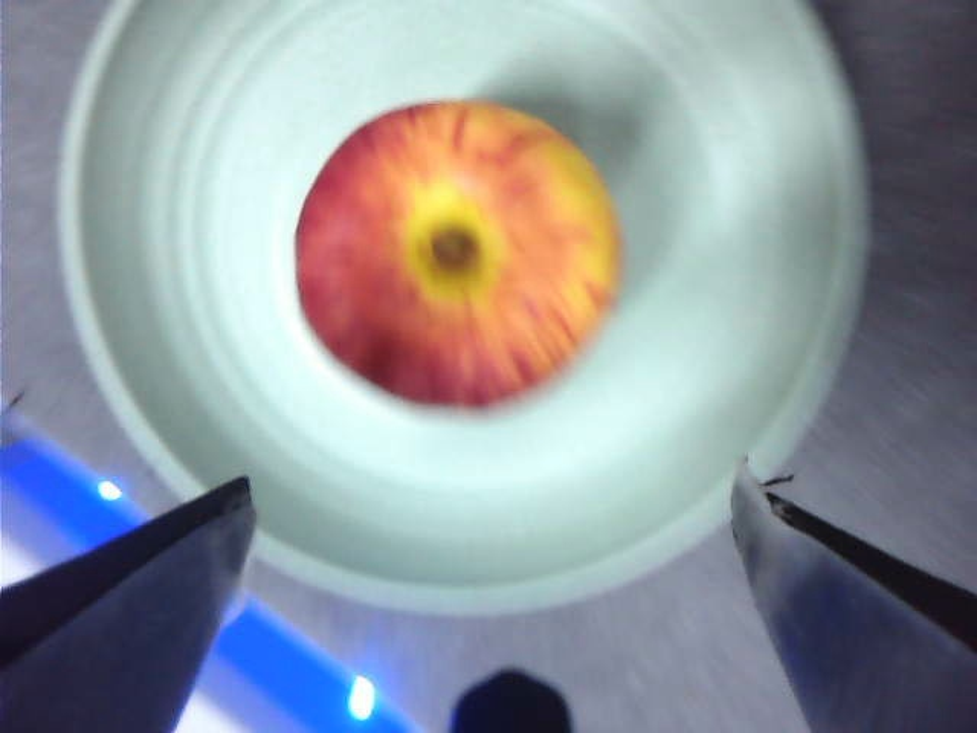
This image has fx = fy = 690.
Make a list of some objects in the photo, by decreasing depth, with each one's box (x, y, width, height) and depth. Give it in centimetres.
blue white object: [0, 438, 412, 295], 24.2 cm
light green bowl: [61, 0, 805, 612], 18.3 cm
red yellow apple: [296, 101, 325, 304], 13.4 cm

